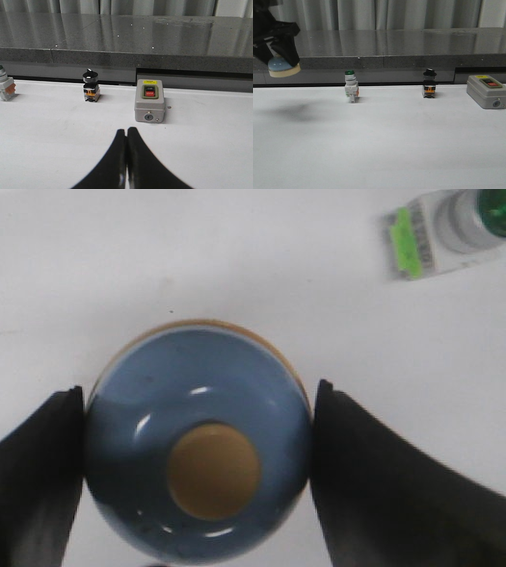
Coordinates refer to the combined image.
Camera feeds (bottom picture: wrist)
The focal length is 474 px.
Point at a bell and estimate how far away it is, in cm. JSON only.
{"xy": [197, 441], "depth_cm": 9.6}
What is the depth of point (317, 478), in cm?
11.2
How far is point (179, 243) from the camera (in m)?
0.233
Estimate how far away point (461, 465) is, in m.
0.243
